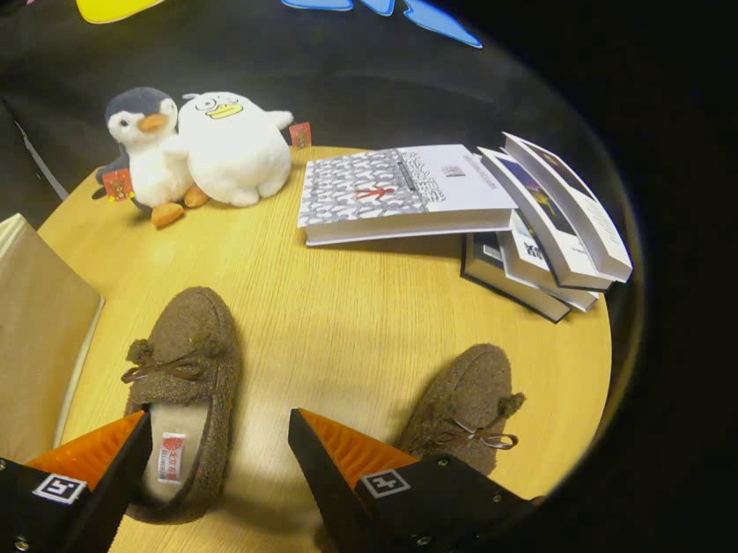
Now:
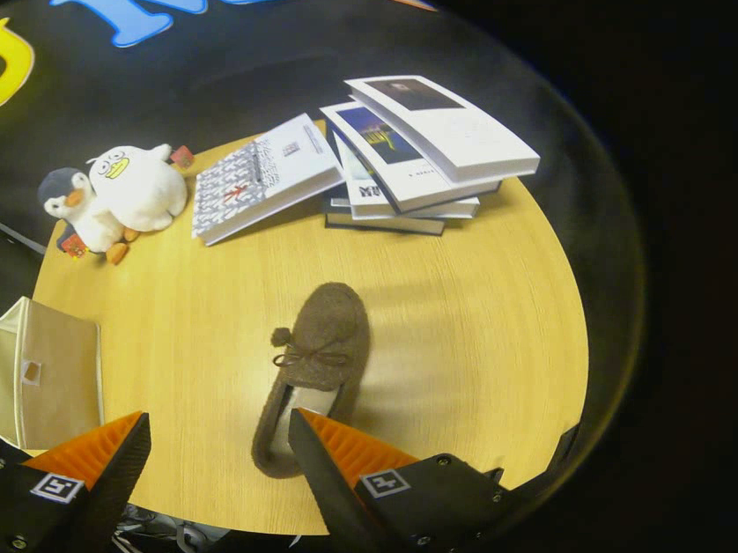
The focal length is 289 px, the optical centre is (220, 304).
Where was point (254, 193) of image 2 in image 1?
[407, 200]
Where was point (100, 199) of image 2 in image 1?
[181, 140]
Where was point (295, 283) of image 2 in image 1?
[422, 333]
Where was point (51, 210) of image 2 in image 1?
[115, 128]
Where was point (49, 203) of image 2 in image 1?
[118, 118]
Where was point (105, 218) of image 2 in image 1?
[176, 163]
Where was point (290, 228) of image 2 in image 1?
[419, 262]
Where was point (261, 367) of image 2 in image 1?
hidden
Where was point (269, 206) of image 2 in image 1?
[418, 223]
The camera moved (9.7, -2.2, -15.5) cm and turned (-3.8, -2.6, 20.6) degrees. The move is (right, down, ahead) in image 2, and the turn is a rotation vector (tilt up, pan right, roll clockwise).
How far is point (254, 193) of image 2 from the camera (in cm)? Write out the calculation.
In image 1: (407, 200)
Lens distortion: too large to triangulate
Estimated depth ≈ 36.8 cm
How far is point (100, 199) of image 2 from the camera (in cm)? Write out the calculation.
In image 1: (181, 140)
Lens distortion: too large to triangulate
Estimated depth ≈ 45.9 cm
